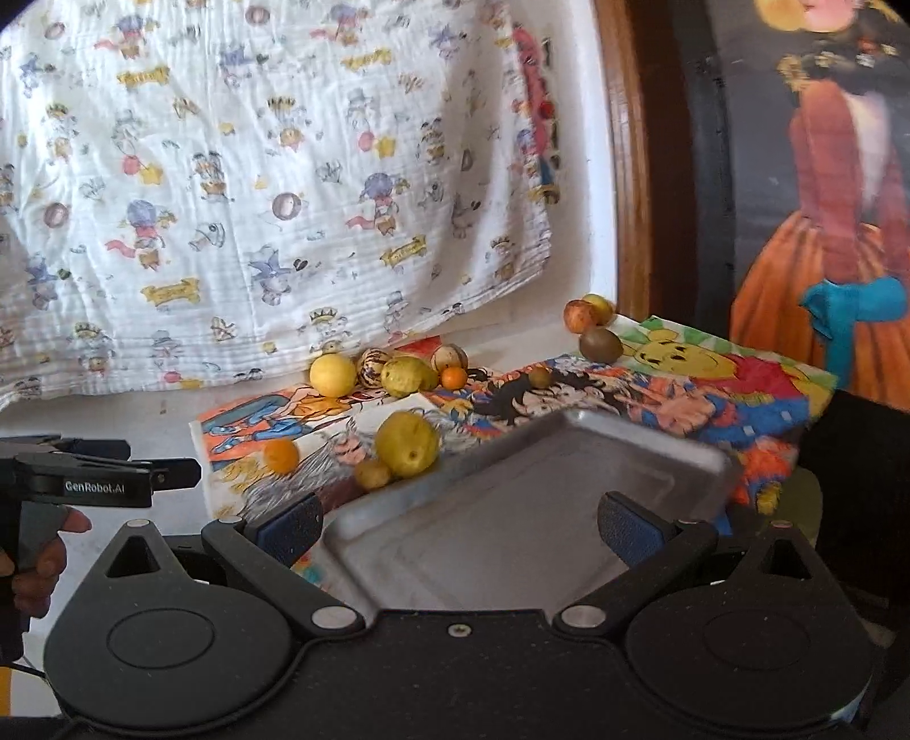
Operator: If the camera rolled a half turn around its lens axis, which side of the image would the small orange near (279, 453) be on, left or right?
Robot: right
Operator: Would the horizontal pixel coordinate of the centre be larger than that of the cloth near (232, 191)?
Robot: yes
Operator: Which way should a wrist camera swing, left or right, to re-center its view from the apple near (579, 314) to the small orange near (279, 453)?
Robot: left
